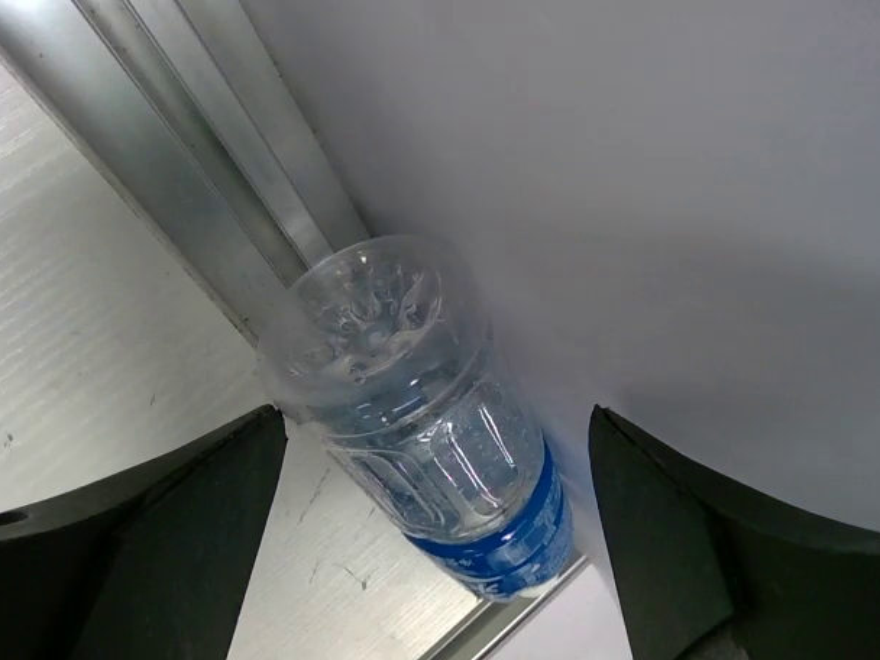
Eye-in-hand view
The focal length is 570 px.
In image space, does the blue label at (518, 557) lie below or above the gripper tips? below
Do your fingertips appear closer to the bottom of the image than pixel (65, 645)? no
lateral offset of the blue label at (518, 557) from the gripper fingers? 0.028 m right
